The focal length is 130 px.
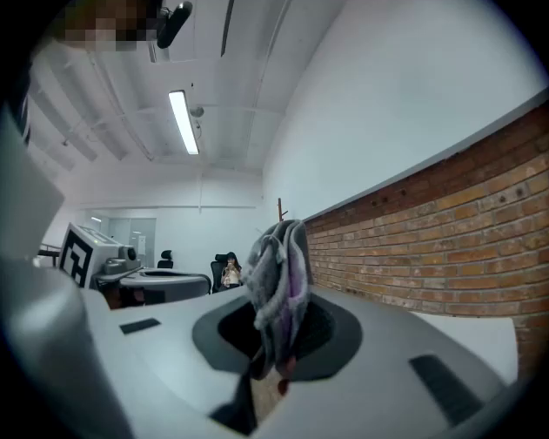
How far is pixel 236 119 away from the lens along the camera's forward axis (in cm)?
186.0

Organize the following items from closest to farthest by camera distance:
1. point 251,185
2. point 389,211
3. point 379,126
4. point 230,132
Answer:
1. point 379,126
2. point 389,211
3. point 230,132
4. point 251,185

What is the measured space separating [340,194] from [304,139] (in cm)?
77.2

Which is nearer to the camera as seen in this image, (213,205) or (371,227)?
(371,227)

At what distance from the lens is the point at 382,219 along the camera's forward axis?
63.8cm

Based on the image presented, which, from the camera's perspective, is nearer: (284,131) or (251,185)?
(284,131)

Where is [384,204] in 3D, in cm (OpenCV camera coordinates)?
(64.3, -8.7, 61.9)

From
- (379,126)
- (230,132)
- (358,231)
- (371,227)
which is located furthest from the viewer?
(230,132)

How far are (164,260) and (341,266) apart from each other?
3073 mm

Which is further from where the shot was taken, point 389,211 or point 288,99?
point 288,99

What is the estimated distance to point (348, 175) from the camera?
2.332 feet

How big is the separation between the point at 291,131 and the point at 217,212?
87.71 inches

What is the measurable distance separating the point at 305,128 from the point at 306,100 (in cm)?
32.6

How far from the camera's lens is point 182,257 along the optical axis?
236.4 cm

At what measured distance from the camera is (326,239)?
1154mm

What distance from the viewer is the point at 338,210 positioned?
100.0cm

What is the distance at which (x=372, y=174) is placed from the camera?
550mm

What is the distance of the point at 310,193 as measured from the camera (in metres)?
1.154

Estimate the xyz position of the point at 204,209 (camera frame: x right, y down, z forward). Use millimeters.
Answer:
(-1583, -220, 2741)

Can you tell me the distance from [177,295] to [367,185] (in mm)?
810

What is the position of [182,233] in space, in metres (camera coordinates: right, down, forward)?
(-1.978, 0.313, 2.484)

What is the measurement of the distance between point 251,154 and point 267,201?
3.742ft

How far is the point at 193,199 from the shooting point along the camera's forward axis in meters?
2.709
